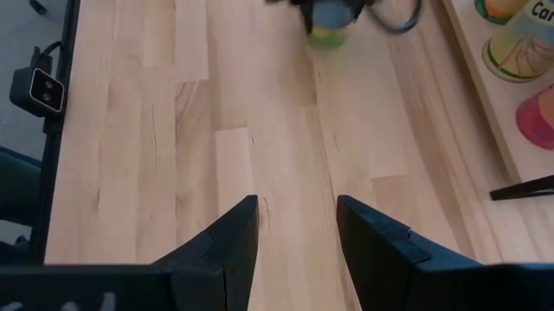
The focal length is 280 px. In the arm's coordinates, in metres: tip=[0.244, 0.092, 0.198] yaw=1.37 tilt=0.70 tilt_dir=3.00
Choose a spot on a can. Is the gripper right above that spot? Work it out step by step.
Can: at (518, 50)
Where the gripper would land: (294, 240)
Gap right in the picture ~ 0.233 m
Gap up in the picture ~ 0.182 m
Picture right, in the arm's axes = (cos(yaw), sin(yaw)) = (cos(1.37), sin(1.37)) = (0.199, 0.980)
Picture up, in the arm's axes = (-sin(yaw), cos(yaw)) = (-0.980, 0.199)
Move = gap right * picture right + gap up * picture up = 0.233 * (0.199, 0.980) + 0.182 * (-0.980, 0.199) = (-0.132, 0.265) m
New position = tip + move = (0.244, 0.092) + (-0.132, 0.265) = (0.112, 0.357) m
Distance to move = sqrt((-0.132)**2 + 0.265**2) = 0.296 m
Lined up (within 0.02 m)? 0.296 >= 0.02, so no
